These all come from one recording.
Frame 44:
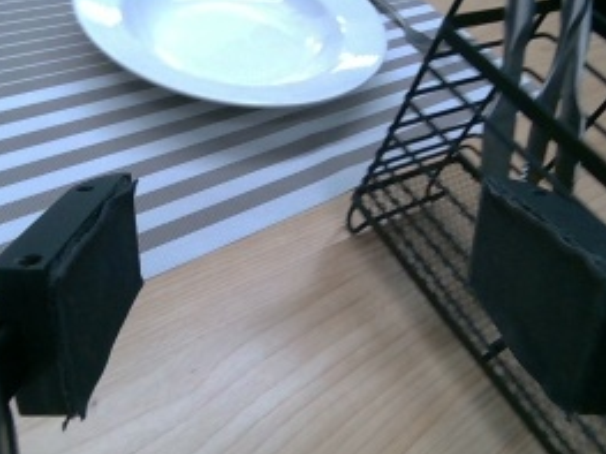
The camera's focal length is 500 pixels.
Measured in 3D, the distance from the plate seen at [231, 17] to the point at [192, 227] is 19.7 centimetres.
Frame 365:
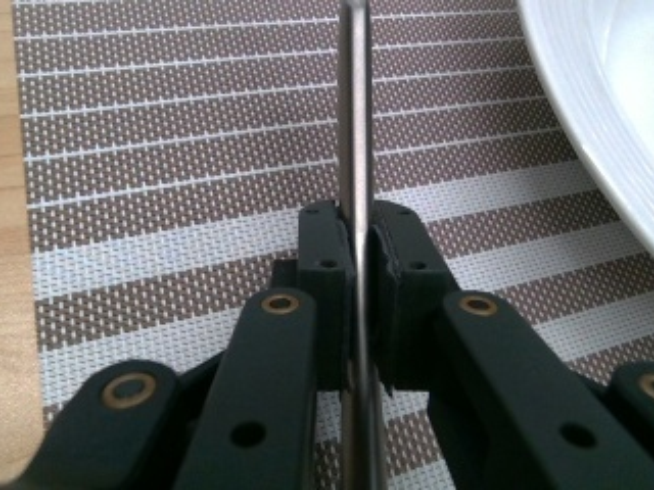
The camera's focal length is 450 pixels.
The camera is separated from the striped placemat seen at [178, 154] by 11.6 centimetres.
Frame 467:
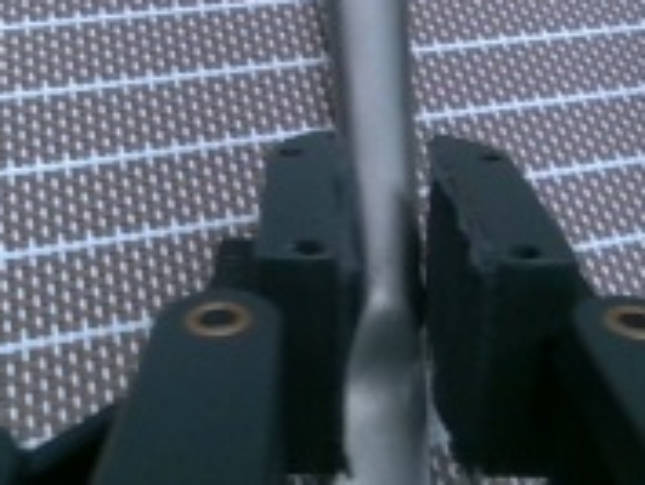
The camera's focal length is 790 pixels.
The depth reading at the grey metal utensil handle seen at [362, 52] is 11.1 centimetres.
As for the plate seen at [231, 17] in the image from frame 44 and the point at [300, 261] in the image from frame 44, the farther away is the plate seen at [231, 17] in the image from frame 44.
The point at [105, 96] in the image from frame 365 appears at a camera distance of 11.8 centimetres.
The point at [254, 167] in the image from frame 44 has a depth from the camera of 29.2 centimetres.
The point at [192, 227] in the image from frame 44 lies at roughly 25.6 centimetres from the camera.
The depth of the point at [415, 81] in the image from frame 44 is 20.3 centimetres.
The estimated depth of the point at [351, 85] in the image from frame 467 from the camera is 10.9 centimetres.
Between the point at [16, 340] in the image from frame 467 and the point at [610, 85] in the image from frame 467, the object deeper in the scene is the point at [610, 85] in the image from frame 467.
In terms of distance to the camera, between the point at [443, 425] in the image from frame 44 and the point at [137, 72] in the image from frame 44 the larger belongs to the point at [137, 72] in the image from frame 44.
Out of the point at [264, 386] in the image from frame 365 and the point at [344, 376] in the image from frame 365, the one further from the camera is the point at [344, 376] in the image from frame 365.
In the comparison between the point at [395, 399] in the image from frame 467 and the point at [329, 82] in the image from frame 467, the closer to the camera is the point at [395, 399] in the image from frame 467.
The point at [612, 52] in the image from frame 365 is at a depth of 14.9 centimetres.
